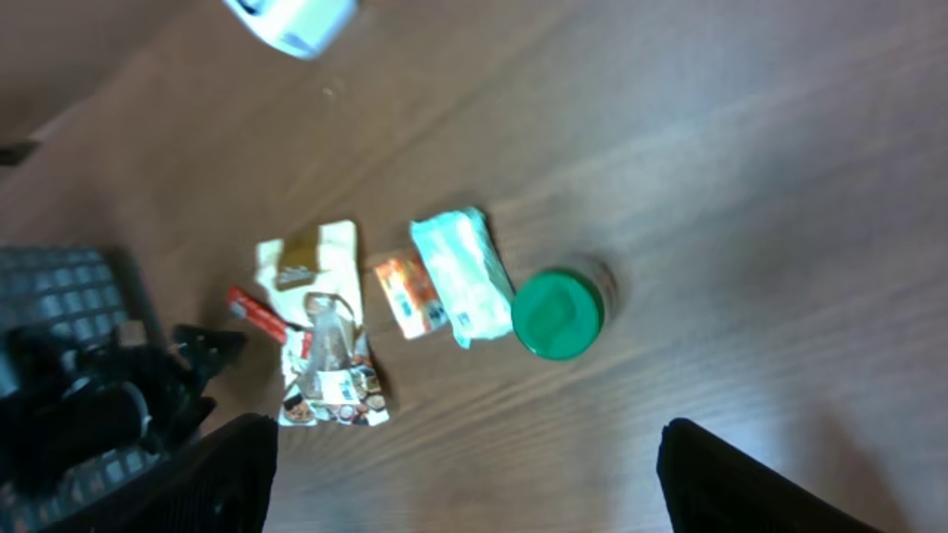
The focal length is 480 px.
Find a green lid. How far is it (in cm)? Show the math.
Pixel: (557, 302)
Opposite edges: (526, 346), (590, 282)
Size in pixels = √((590 - 526)² + (346 - 282)²) = 91 px
Real size ≈ 6.7 cm
Depth = focal length × real size / size in pixels = 480 × 6.7 / 91 = 35.3 cm
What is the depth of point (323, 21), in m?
0.464
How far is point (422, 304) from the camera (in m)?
0.446
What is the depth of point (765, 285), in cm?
35.8
